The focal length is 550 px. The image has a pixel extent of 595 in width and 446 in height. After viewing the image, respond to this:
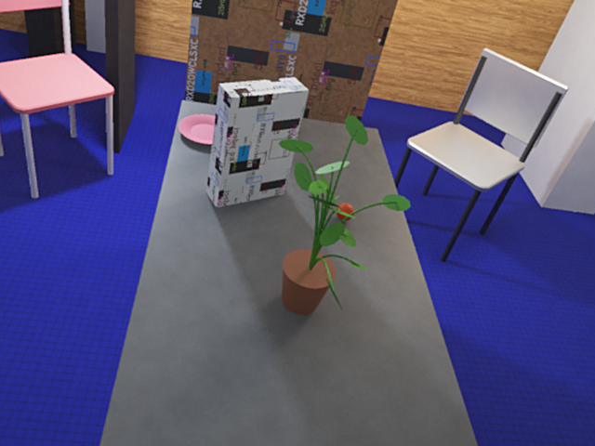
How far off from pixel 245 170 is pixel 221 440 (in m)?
0.617

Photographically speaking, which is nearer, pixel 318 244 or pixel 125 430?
pixel 125 430

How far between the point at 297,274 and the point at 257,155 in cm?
34.3

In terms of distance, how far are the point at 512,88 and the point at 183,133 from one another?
1.722 m

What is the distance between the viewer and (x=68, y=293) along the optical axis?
2067 millimetres

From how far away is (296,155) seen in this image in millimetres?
1533

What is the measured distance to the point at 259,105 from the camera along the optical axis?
1157 millimetres

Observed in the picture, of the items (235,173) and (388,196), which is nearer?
(388,196)

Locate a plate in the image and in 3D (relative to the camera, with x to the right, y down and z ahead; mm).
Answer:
[198,127], at (-281, -270, 1536)

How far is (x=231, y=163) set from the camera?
1219mm

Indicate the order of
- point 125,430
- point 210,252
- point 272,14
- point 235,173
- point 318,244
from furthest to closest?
point 272,14, point 235,173, point 210,252, point 318,244, point 125,430

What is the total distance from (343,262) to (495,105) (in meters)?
1.757

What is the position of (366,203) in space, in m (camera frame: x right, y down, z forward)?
(0.179, -0.052, 1.425)

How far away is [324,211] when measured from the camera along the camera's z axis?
37.31 inches

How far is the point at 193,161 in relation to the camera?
1414 millimetres

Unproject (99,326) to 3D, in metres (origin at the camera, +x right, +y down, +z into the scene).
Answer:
(-0.728, 0.382, 1.982)

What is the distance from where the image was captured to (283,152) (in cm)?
128.4

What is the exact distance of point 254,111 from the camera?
1159 millimetres

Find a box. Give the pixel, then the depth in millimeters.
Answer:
[254, 139], 1211 millimeters
